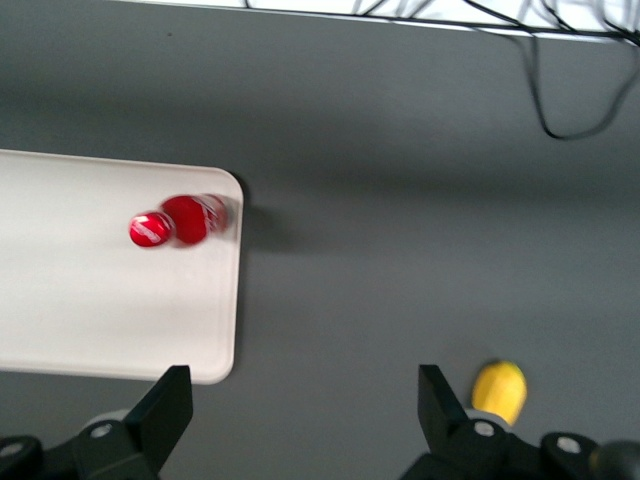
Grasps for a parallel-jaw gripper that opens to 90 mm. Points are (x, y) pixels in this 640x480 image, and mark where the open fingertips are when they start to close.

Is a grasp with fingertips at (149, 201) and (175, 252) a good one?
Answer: Yes

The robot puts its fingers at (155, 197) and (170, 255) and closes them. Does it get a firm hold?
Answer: Yes

